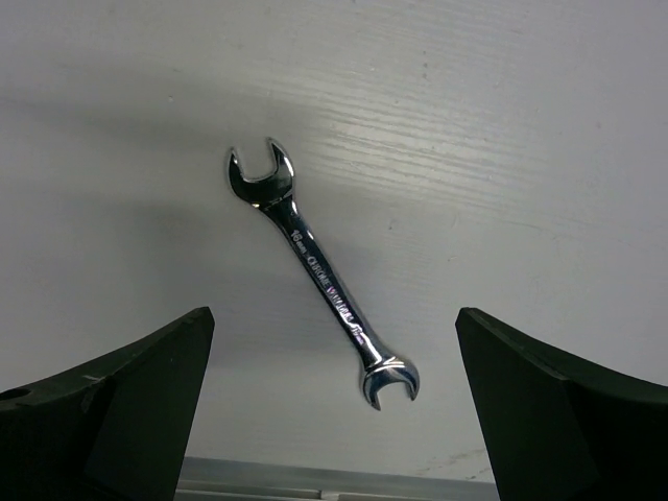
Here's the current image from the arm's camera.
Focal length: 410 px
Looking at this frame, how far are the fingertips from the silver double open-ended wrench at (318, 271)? 7.0 cm
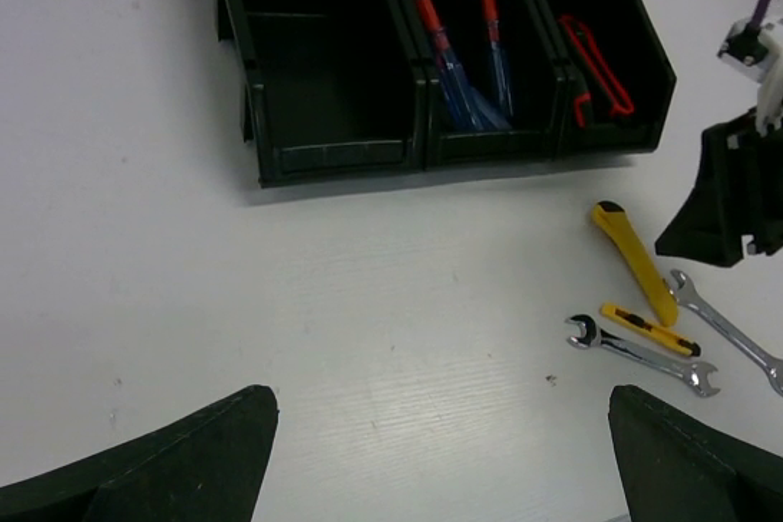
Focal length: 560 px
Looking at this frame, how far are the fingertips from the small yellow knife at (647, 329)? 37.7 cm
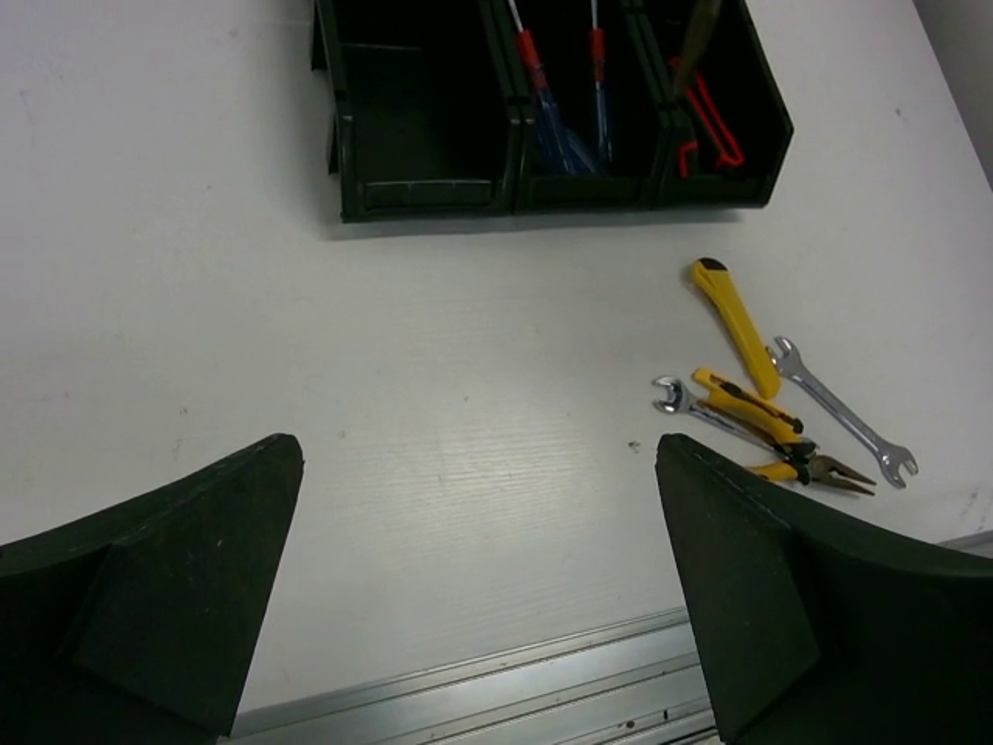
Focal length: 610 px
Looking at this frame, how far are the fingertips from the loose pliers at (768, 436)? 39.0 cm
